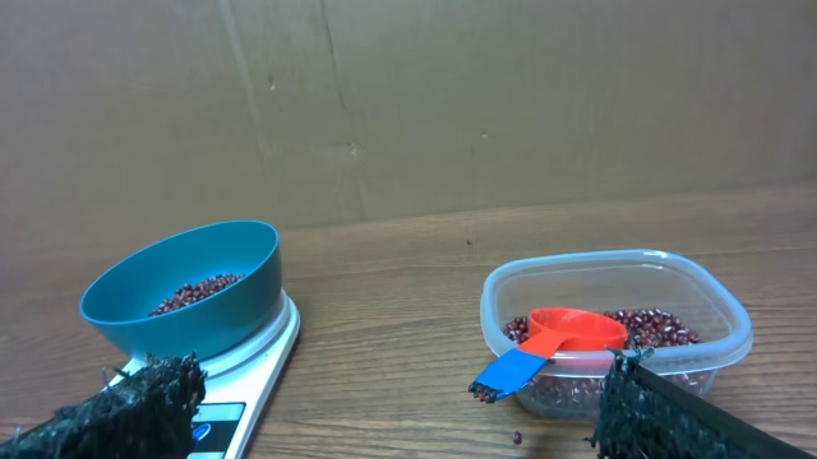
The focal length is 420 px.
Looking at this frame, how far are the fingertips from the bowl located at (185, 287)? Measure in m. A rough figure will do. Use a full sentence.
The bowl located at (185, 287) lies roughly 0.41 m from the fingertips.
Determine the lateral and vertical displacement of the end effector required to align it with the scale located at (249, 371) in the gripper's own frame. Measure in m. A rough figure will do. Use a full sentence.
It's 0.13 m to the left and 0.18 m down in the gripper's frame.
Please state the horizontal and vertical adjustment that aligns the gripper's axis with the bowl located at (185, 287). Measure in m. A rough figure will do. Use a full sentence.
The gripper should go 0.23 m to the left and 0.17 m down.
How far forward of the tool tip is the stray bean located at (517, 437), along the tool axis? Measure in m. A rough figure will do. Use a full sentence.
The along-axis distance from the fingertips to the stray bean located at (517, 437) works out to 0.12 m.
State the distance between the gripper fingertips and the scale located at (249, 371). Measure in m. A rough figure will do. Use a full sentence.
The scale located at (249, 371) lies roughly 0.30 m from the fingertips.
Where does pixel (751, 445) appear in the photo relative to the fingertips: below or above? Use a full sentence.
Pixel (751, 445) appears below the fingertips in the photo.
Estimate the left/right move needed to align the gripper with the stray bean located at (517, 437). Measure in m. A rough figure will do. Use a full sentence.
The left-right offset of the stray bean located at (517, 437) with respect to the end effector is 0.07 m to the right.
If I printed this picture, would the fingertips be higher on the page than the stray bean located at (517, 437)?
Yes.
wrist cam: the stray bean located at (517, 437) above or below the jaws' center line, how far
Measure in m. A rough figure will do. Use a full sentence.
In the gripper's frame, the stray bean located at (517, 437) sits relative to its pointing line, up or down, at 0.17 m down.
